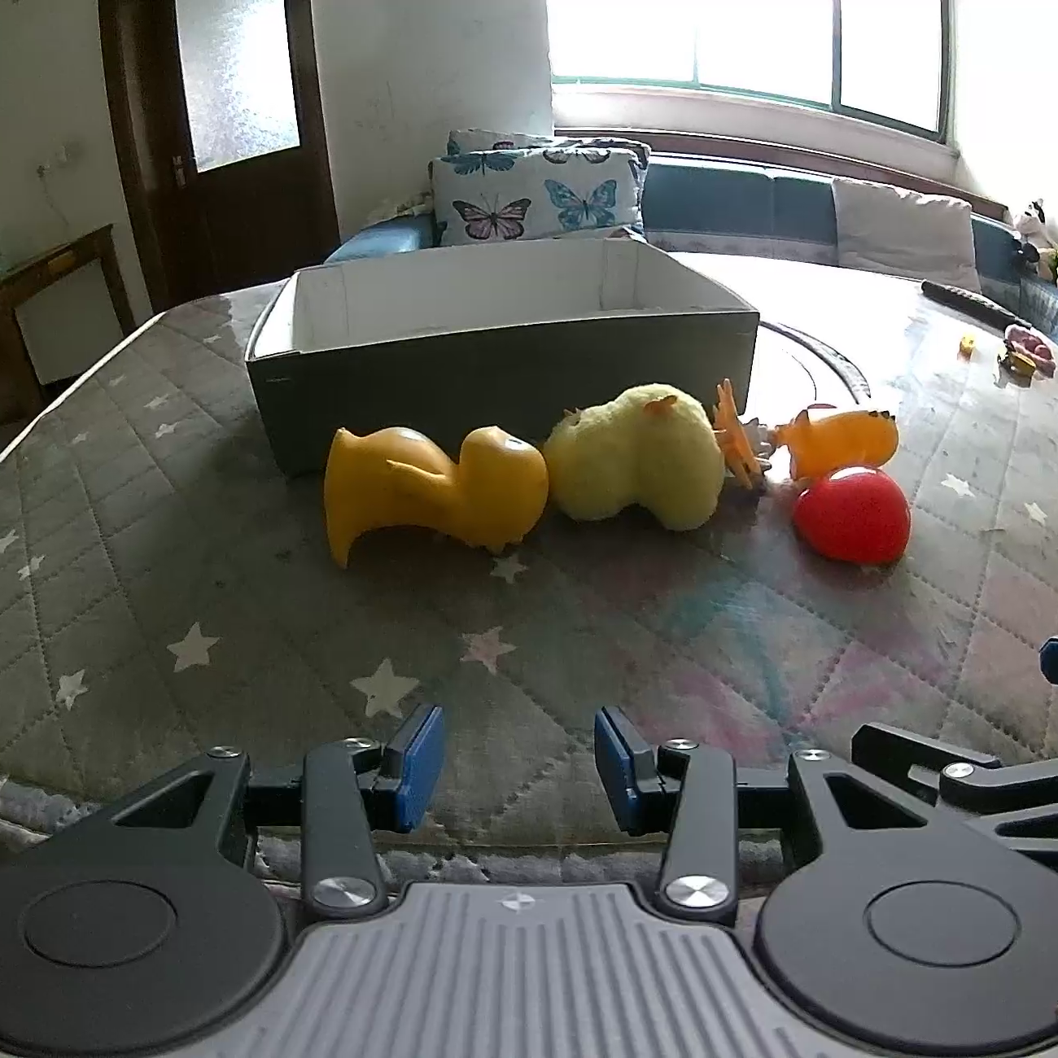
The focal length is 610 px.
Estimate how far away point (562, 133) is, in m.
1.874
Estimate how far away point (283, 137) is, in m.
1.804
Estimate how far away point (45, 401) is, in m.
2.127
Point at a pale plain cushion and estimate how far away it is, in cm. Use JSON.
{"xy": [889, 229], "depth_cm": 153.9}
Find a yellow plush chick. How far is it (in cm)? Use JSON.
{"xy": [645, 449], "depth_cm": 24.4}
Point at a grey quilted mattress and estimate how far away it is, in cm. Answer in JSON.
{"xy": [134, 596], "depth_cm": 25.2}
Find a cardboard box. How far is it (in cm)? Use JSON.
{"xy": [446, 343], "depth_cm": 27.4}
